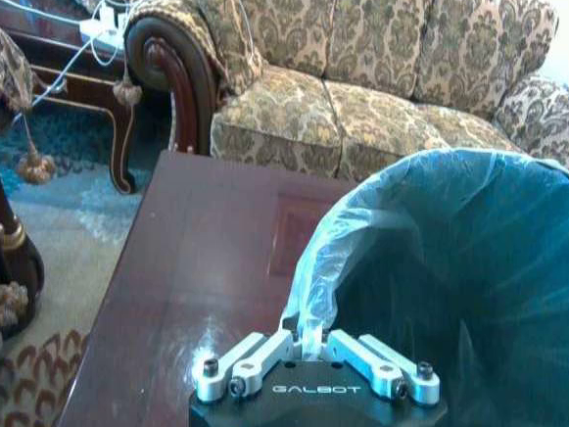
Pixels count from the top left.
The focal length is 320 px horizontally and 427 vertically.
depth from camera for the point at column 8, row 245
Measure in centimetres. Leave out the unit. 86.0
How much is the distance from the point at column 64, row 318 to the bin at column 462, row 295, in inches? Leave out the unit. 45.4
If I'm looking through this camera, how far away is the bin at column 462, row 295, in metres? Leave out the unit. 0.306
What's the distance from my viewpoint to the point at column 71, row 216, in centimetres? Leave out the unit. 128.5
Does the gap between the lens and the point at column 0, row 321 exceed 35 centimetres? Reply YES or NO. YES
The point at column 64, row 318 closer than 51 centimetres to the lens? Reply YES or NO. NO
